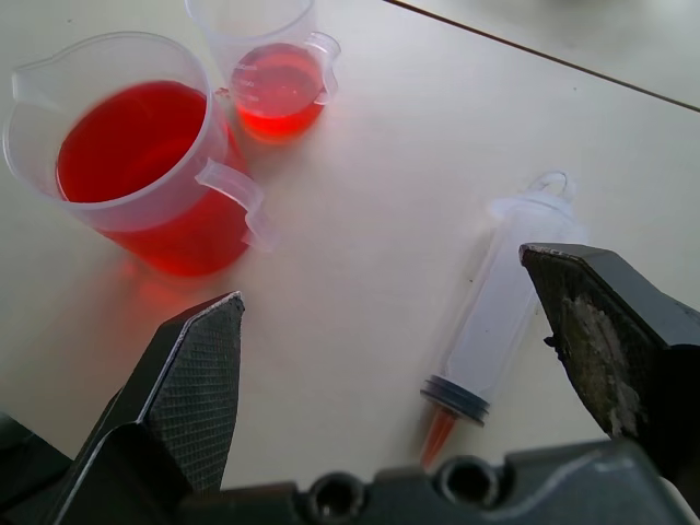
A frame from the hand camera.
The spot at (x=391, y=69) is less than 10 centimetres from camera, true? no
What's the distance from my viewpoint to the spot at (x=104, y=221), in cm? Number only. 18.2
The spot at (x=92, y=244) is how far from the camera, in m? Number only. 0.258
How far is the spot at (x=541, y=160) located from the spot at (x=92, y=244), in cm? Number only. 28.8
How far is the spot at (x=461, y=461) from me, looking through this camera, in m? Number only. 0.055
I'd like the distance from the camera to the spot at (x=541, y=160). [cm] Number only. 28.3
